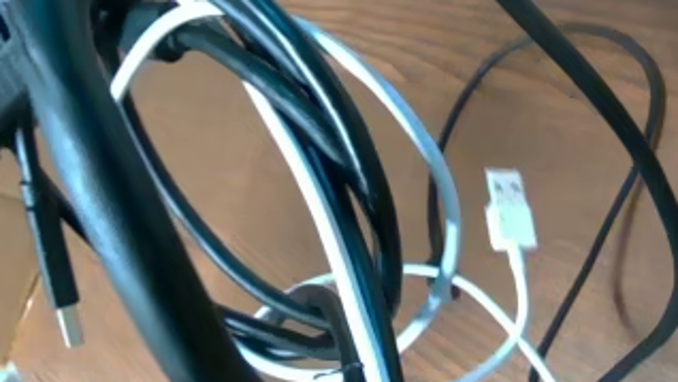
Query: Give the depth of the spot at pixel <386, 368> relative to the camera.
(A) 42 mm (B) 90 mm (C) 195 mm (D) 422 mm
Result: B
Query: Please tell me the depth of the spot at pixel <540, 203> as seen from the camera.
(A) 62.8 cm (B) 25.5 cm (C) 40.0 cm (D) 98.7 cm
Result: C
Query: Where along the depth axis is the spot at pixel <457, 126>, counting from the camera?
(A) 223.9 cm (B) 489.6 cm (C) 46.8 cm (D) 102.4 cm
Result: C
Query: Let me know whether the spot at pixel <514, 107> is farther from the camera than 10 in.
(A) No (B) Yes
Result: B
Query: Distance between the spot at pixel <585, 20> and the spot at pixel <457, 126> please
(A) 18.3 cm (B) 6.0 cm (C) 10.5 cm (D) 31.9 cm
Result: C
